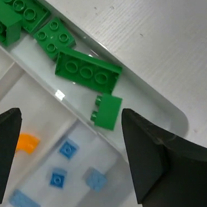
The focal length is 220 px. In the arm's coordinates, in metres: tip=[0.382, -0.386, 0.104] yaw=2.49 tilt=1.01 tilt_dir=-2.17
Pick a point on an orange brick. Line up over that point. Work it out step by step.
Orange brick: at (27, 143)
Spot straight below the gripper: (83, 113)
Offset right in the image: about -0.058 m
Offset up in the image: about -0.031 m
Image right, in the arm's axes = (cos(yaw), sin(yaw)) = (cos(2.49), sin(2.49)) = (-0.795, 0.606)
Image up, in the arm's axes = (-sin(yaw), cos(yaw)) = (-0.606, -0.795)
Move = offset right * image right + offset up * image up = -0.058 * (-0.795, 0.606) + (-0.031) * (-0.606, -0.795) = (0.065, -0.011) m
Target = tip + move = (0.382, -0.386) + (0.065, -0.011) = (0.447, -0.397) m
Length of the move = sqrt(0.065^2 + (-0.011)^2) = 0.066 m
Lined up before moving (within 0.02 m)? 0.066 >= 0.02, so no
